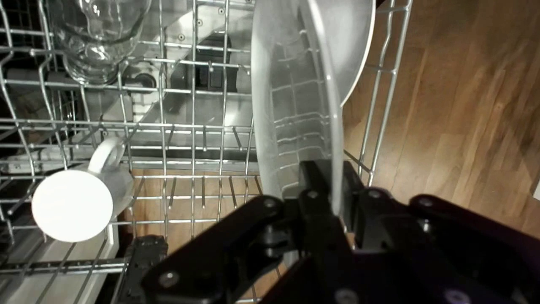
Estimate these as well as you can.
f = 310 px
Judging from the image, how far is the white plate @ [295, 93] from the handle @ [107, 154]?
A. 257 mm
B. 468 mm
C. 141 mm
A
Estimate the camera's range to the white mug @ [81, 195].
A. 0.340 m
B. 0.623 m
A
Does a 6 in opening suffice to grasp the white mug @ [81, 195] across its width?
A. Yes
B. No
A
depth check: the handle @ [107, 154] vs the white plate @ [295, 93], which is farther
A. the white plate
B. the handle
B
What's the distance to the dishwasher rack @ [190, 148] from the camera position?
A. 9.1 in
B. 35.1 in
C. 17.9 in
C
